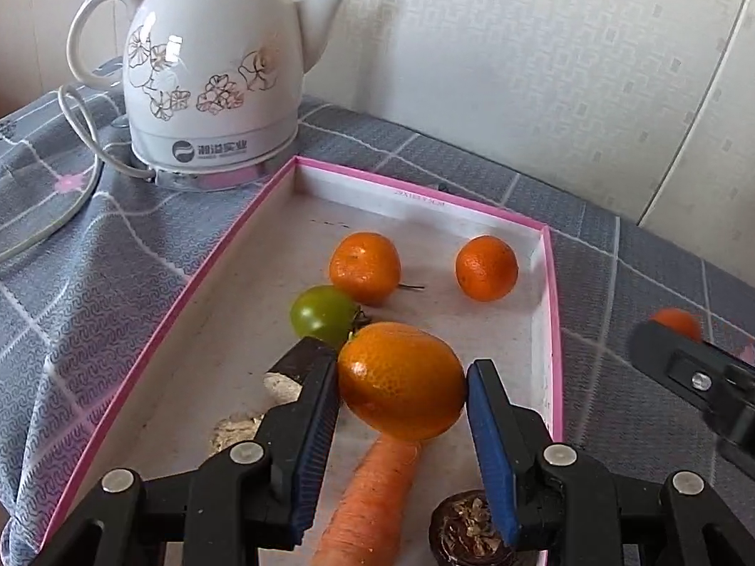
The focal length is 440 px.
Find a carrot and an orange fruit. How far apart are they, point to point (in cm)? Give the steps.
Carrot: pixel (358, 547), depth ≈ 12.9 cm
Orange fruit: pixel (402, 380), depth ≈ 11.2 cm
Offset in the image plane ≈ 7.2 cm
Depth offset = 12.9 − 11.2 = 1.7 cm
Straight-line distance = √(offset in the image plane² + depth offset²) = √(7.2² + 1.7²) = 7.4 cm
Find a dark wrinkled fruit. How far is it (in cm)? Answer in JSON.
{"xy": [465, 544], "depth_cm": 14.2}
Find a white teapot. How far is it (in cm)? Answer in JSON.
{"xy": [219, 48], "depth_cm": 24.9}
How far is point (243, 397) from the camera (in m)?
0.19
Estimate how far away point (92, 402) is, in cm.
15.8
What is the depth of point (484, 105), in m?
0.39
